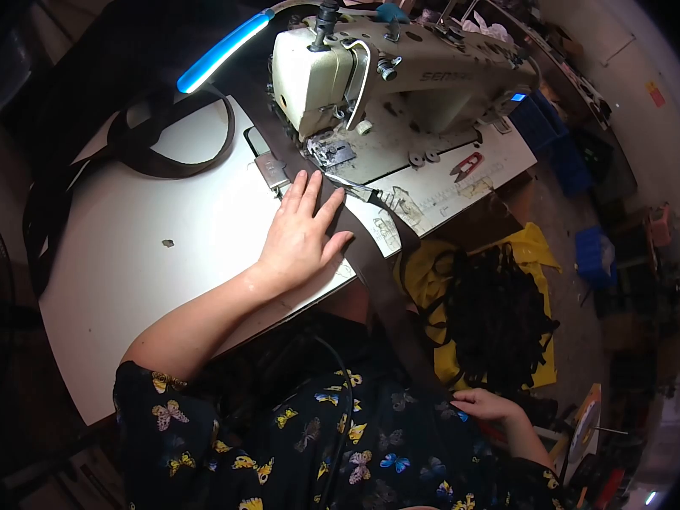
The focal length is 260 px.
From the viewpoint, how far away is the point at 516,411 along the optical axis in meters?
0.33

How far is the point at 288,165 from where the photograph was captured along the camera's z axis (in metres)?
0.38

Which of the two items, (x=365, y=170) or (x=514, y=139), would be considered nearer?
(x=365, y=170)

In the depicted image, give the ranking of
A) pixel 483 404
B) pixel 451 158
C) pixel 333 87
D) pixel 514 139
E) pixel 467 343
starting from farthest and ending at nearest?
pixel 467 343, pixel 514 139, pixel 451 158, pixel 483 404, pixel 333 87

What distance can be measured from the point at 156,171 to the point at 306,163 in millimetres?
232

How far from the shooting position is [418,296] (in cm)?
115.6

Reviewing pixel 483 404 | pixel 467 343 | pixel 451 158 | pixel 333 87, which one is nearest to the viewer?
pixel 333 87

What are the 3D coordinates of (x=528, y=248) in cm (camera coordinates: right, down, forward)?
(127.0, -5.8, 143.6)

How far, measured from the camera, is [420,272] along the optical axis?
1.18 meters

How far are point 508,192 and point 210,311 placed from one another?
106.7 centimetres

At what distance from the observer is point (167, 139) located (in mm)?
352

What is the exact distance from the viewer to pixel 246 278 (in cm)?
29.3

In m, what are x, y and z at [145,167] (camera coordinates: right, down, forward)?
(-0.292, -0.137, 0.301)

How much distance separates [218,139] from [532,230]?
1920mm

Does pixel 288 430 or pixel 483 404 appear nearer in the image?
pixel 288 430

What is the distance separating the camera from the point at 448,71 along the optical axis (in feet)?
0.85

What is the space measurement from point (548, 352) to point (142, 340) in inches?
82.38

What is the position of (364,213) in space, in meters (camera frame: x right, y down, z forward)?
(0.038, -0.063, 0.395)

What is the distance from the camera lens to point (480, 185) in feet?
1.54

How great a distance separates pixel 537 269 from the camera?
1381 mm

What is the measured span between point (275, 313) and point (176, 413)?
0.18m

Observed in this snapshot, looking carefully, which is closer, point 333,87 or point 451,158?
point 333,87

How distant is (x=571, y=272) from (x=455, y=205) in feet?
6.87
